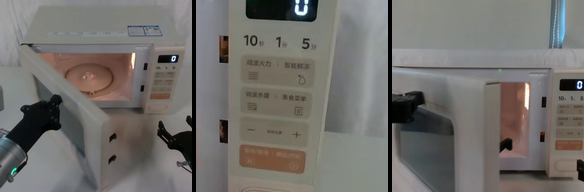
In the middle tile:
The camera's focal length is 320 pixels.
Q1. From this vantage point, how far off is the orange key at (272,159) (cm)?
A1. Approx. 28.6 cm.

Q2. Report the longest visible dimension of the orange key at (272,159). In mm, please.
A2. Approx. 59 mm.

